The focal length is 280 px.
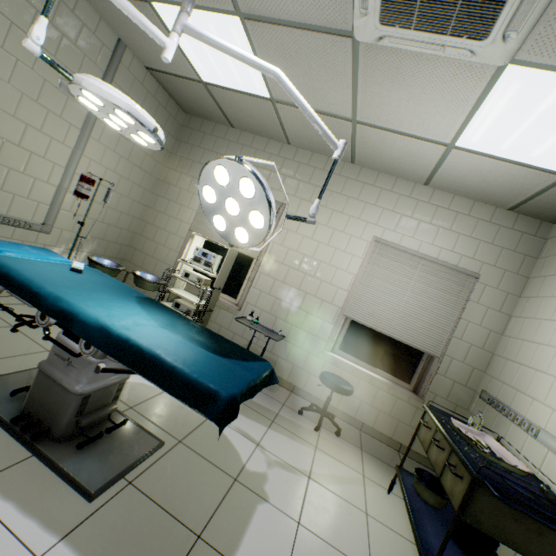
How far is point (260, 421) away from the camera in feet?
9.32

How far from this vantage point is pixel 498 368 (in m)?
3.15

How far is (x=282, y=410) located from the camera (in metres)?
3.28

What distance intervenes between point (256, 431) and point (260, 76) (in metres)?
3.60

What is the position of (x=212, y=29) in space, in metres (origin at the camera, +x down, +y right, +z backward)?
(-2.30, -0.61, -2.57)

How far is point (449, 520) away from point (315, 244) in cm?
309

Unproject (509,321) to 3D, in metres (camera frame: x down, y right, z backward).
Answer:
(0.52, 2.77, -3.32)

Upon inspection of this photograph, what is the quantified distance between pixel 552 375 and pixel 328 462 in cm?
210

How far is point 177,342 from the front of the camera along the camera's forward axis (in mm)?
1565

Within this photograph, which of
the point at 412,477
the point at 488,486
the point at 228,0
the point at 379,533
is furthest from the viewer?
the point at 412,477

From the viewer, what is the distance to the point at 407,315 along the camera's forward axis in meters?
3.59

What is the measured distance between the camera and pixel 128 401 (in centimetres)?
230

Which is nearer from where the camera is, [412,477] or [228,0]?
[228,0]

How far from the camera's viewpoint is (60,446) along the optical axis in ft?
5.34

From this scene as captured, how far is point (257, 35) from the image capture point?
241 centimetres

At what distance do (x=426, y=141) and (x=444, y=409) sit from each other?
10.3 ft

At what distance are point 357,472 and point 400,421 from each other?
3.78ft

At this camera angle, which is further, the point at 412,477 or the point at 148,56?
the point at 148,56

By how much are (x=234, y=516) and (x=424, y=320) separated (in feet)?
9.71

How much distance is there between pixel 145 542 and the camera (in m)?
1.37

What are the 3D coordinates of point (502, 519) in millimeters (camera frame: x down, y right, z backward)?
(1319, 1229, -1521)

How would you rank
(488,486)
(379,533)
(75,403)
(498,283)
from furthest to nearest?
(498,283)
(379,533)
(75,403)
(488,486)

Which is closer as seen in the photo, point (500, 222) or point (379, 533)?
point (379, 533)
